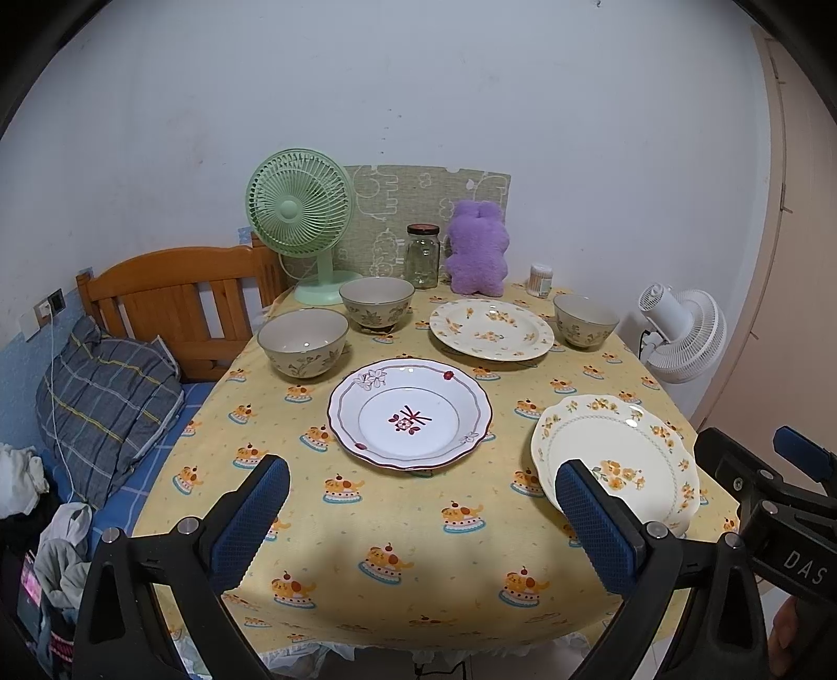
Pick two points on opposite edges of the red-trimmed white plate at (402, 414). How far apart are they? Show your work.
True span ≈ 17.4 cm
Opposite edges: (328, 414), (491, 414)
Span in the image = 491 − 328 = 163 px
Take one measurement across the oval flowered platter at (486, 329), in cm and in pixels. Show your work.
True span ≈ 20.4 cm
Opposite edges: (430, 317), (553, 342)
Span in the image = √((553 − 430)² + (342 − 317)²) = 126 px
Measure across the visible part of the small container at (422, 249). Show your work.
True span ≈ 7.2 cm
Opposite edges: (406, 255), (439, 257)
Span in the image = √((439 − 406)² + (257 − 255)²) = 33 px
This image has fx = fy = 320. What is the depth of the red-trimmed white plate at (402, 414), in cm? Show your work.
Depth = focal length × true span ÷ span in the image = 320 × 17.4 ÷ 163 = 34.2 cm
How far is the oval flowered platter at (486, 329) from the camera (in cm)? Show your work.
Depth = focal length × true span ÷ span in the image = 320 × 20.4 ÷ 126 = 51.8 cm
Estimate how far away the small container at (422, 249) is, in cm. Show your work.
Depth = focal length × true span ÷ span in the image = 320 × 7.2 ÷ 33 = 69.8 cm
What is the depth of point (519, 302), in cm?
68.5
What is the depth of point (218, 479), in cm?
27.5
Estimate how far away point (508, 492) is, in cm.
29.1
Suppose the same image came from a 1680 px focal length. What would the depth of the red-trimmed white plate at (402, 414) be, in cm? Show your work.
Depth = focal length × true span ÷ span in the image = 1680 × 17.4 ÷ 163 = 179.3 cm
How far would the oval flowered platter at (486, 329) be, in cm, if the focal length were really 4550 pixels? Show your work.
Depth = focal length × true span ÷ span in the image = 4550 × 20.4 ÷ 126 = 736.7 cm
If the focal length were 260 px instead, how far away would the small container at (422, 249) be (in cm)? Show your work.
Depth = focal length × true span ÷ span in the image = 260 × 7.2 ÷ 33 = 56.7 cm
